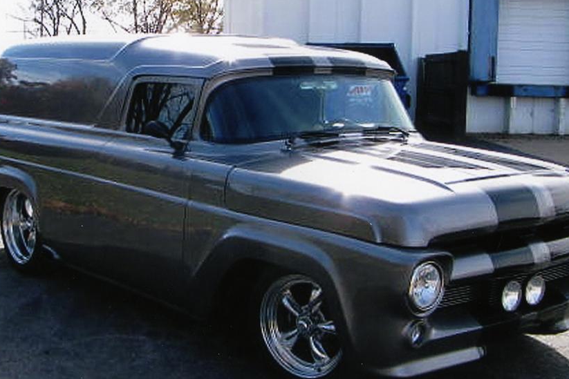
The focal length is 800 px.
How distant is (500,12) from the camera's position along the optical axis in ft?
48.2

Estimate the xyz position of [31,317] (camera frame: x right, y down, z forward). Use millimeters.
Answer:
(-1606, 812, 5067)

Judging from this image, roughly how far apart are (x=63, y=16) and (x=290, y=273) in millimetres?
26017

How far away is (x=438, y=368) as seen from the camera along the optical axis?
3527mm

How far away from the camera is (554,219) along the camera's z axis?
3928 mm

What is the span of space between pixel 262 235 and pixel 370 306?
2.28ft

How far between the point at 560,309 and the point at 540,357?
1.75 ft

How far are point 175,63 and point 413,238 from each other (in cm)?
210

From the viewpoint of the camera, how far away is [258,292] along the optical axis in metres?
4.09

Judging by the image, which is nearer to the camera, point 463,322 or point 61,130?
point 463,322

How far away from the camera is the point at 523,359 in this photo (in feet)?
14.5

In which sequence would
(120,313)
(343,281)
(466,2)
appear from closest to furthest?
1. (343,281)
2. (120,313)
3. (466,2)

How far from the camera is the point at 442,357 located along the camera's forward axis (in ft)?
11.7

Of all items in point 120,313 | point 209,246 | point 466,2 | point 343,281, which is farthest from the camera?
point 466,2

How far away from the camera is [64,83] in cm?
564

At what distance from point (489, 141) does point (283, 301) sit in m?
10.3

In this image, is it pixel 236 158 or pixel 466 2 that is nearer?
pixel 236 158

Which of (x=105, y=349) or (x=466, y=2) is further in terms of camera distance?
(x=466, y=2)

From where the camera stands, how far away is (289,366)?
4.00 m

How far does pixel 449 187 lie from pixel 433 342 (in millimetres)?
700

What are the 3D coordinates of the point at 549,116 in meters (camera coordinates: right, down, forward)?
(4.94, -1.36, 14.97)

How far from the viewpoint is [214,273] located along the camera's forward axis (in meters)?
4.13

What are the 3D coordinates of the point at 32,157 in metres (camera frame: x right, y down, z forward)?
(-1.78, -0.23, 5.65)
